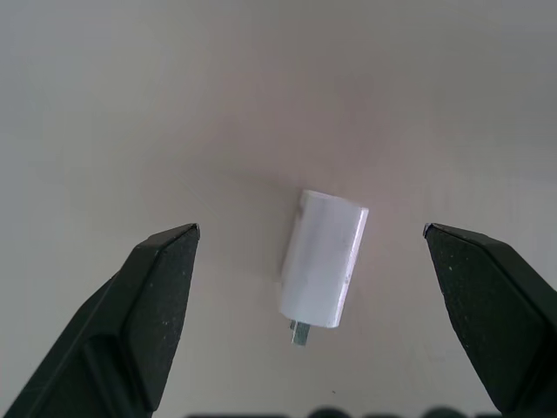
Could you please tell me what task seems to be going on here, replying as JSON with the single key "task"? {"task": "The open gripper appears to be getting ready to pick up the white object from the surface."}
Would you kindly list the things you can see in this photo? A white object with a metal tab, two black gripper fingers and a plain pale surface are in view.
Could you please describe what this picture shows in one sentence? A small white block-like object with a metal tab at one end lies on a plain pale surface between two black gripper fingers.
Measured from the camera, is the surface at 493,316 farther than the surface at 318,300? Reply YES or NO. NO
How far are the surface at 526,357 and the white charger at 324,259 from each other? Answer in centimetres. 7.8
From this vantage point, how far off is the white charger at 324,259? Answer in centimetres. 13.5
